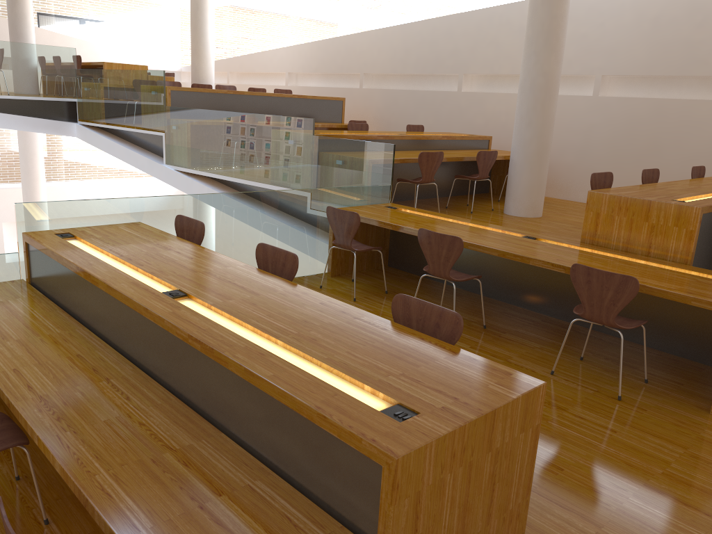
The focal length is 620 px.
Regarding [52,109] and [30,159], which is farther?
[30,159]

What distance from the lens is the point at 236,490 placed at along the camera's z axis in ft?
6.39

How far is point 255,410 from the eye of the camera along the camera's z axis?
6.94 ft

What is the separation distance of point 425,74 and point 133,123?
15.4 ft

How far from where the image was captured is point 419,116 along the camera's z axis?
10.1 metres

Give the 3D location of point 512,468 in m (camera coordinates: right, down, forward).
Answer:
(0.53, 0.68, 2.09)

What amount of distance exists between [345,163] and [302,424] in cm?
449

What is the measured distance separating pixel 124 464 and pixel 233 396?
1.36ft

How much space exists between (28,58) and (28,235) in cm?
683

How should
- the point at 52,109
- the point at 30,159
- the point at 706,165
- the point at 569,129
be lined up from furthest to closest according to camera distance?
the point at 30,159 → the point at 52,109 → the point at 569,129 → the point at 706,165

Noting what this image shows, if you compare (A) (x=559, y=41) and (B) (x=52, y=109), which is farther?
(B) (x=52, y=109)

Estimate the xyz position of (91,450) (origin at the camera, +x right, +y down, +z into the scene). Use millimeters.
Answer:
(-909, 630, 2120)

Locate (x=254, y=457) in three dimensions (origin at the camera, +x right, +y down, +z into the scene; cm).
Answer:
(-35, 66, 213)

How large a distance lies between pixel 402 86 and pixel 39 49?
5.71 metres

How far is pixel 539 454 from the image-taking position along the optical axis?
280 centimetres

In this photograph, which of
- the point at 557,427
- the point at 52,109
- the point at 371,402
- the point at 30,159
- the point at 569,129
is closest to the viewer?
the point at 371,402

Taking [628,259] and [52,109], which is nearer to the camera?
[628,259]

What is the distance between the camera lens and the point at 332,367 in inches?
84.3

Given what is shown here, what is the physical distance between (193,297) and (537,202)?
4959 mm

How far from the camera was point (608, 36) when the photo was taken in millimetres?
7747

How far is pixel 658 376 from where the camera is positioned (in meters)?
3.73

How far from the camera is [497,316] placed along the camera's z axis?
15.3ft

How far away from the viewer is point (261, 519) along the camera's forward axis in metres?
1.82
